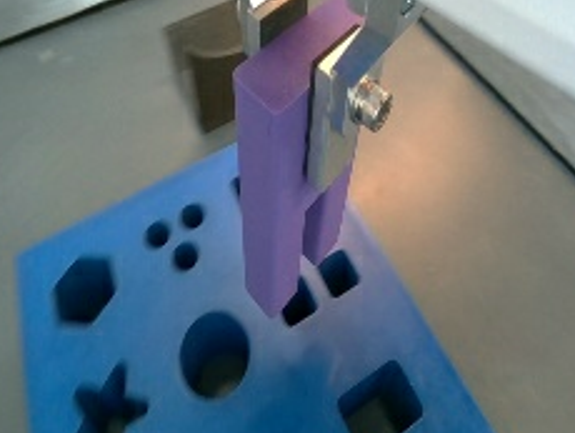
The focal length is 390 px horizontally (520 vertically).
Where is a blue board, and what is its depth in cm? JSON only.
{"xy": [141, 324], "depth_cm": 24.6}
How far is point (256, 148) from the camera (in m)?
0.13
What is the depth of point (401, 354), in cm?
23.3
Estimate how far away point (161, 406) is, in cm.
22.2
